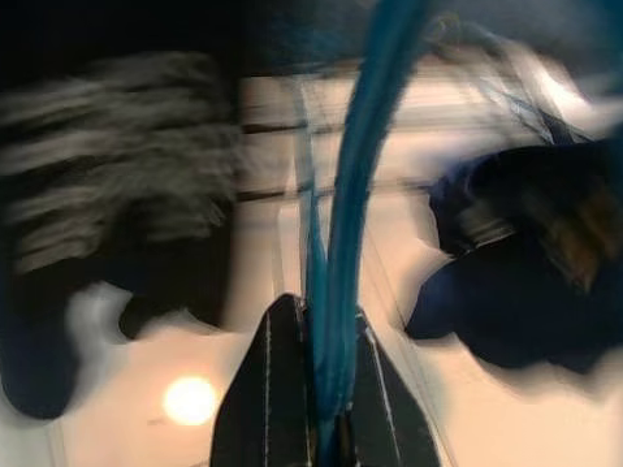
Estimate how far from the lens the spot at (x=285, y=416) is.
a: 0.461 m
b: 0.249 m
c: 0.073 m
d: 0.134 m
c
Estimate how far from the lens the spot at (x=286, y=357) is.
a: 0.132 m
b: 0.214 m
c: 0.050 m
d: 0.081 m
d
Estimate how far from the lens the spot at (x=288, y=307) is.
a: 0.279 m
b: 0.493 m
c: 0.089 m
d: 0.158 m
c
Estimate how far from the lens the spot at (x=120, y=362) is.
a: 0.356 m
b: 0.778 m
b
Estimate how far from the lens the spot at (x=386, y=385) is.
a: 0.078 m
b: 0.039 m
a
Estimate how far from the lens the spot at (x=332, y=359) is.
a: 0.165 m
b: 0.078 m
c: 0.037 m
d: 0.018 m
b
